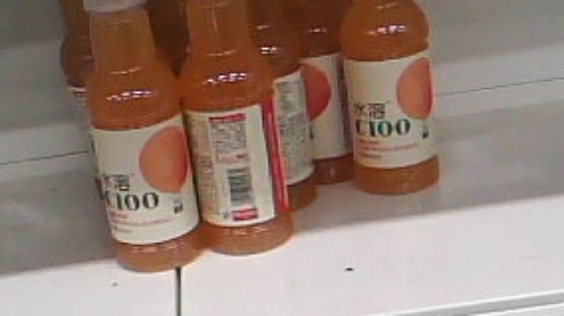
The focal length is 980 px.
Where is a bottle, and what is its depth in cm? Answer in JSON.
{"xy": [384, 26], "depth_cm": 69.5}
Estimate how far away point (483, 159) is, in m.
0.771
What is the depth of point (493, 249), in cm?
63.1
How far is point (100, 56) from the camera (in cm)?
63.1
